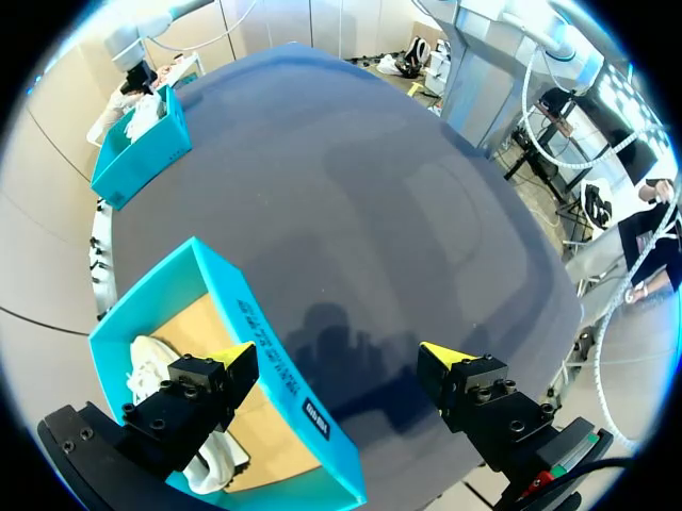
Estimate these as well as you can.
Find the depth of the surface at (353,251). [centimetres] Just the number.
38

